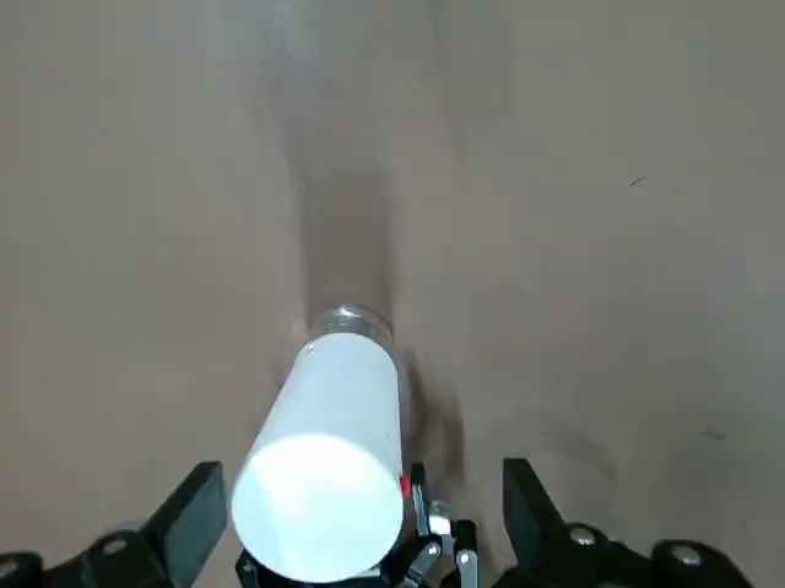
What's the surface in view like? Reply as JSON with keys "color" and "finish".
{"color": "beige-brown", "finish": "smooth, slightly shiny"}
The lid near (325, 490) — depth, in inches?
~6.2 inches.
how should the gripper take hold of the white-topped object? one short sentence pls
Close the fingers evenly around its sides and grip gently so it doesn't tip.
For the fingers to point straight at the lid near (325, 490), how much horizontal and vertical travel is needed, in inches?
Left 0.6 inches; down 0.4 inches.
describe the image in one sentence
A white cylindrical object with a clear, shiny far end is seen from above on a plain beige-brown surface, with black gripper parts along the bottom edge.
